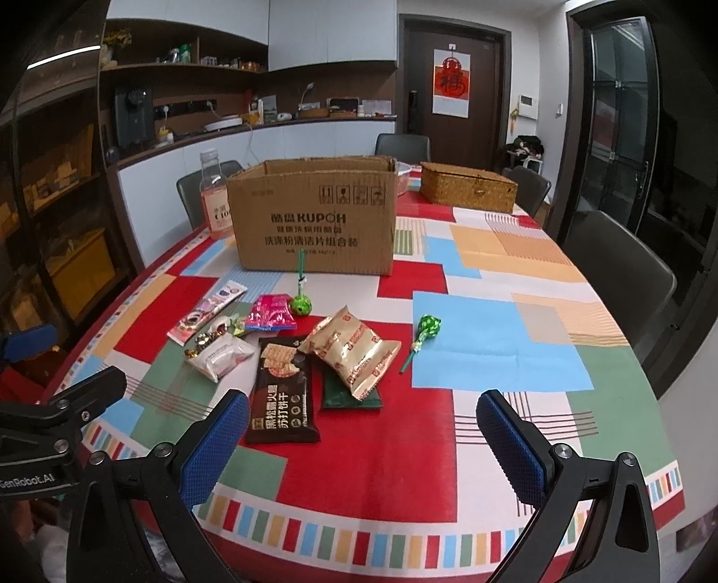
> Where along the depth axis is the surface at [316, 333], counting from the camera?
25.7 centimetres
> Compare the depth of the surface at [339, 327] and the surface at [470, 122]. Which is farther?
the surface at [470, 122]
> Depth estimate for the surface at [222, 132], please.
117.2 centimetres
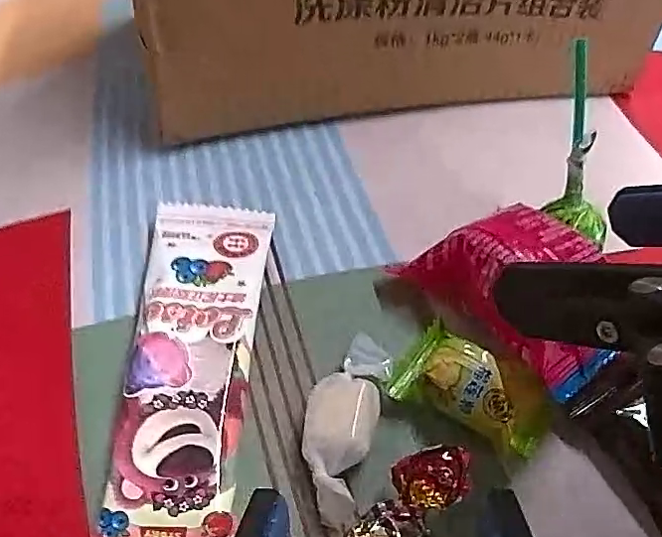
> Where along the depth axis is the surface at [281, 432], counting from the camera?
16.0 centimetres
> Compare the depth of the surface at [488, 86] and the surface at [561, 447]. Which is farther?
the surface at [488, 86]
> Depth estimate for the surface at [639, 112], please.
27.8 centimetres
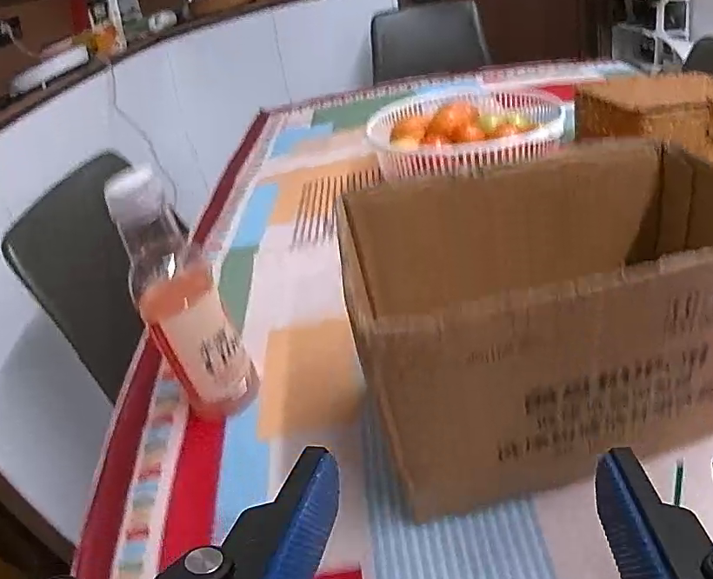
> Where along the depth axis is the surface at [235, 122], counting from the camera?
203.4 centimetres
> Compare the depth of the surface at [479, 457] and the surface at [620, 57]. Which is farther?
the surface at [620, 57]
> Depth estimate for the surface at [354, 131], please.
93.6 centimetres
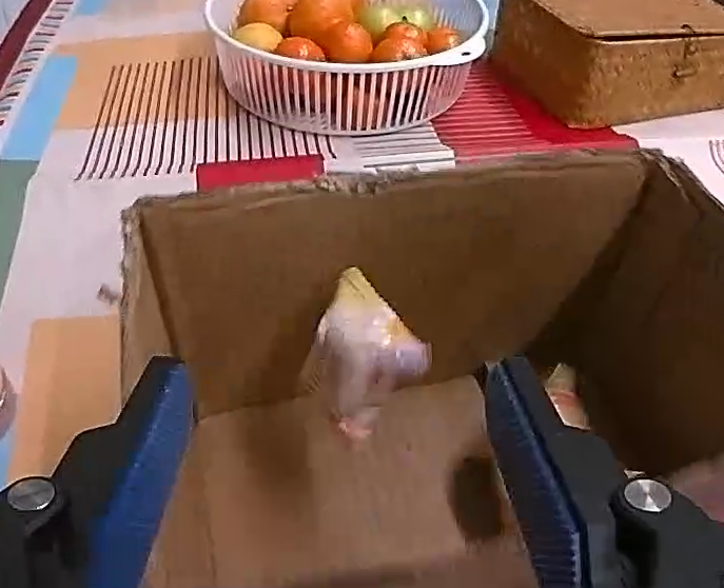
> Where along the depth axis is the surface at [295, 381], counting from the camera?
32.4 centimetres
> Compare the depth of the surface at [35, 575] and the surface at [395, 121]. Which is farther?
the surface at [395, 121]
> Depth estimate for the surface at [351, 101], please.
49.0 centimetres
